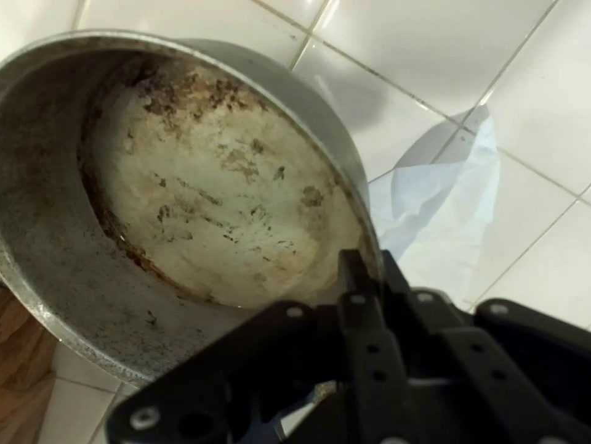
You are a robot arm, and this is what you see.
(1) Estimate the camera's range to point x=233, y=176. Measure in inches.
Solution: approximately 7.7 inches
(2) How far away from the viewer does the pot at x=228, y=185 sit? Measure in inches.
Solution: approximately 7.8 inches
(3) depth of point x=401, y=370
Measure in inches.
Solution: approximately 3.6 inches
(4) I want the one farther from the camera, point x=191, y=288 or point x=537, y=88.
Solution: point x=537, y=88
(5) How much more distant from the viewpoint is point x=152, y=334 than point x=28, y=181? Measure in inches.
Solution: approximately 1.1 inches
